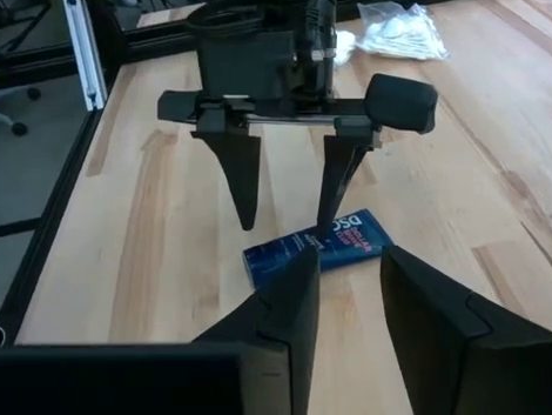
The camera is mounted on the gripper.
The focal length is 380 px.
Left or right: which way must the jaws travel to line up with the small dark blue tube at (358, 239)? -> right
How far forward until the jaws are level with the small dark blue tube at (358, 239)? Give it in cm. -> 14.8 cm
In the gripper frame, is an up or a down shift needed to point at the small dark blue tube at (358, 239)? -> down
